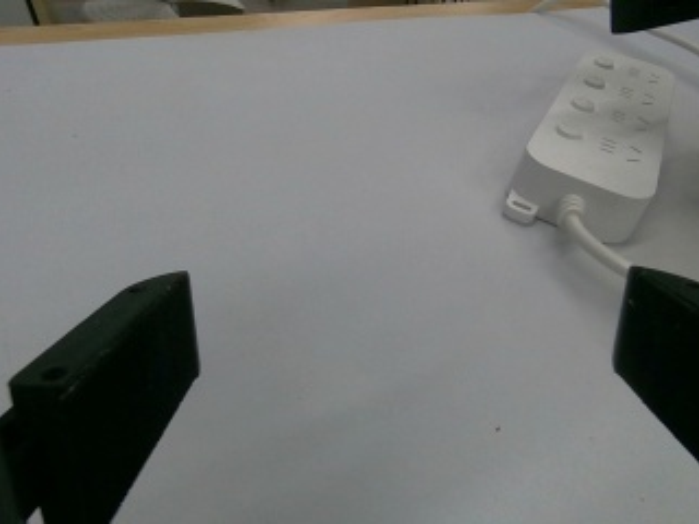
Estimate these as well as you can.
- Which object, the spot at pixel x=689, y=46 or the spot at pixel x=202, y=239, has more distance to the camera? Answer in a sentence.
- I'd go with the spot at pixel x=689, y=46.
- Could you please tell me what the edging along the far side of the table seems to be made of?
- It seems to be made of light-coloured wood or a wood-look material.
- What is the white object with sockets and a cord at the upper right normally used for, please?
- Powering several electrical devices
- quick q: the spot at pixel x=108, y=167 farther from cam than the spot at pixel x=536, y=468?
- Yes
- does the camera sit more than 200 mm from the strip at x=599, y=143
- Yes
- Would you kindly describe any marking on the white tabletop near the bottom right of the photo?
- There is a tiny dark speck on the otherwise plain surface.
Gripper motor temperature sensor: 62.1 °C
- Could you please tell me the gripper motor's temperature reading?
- 62.1 °C
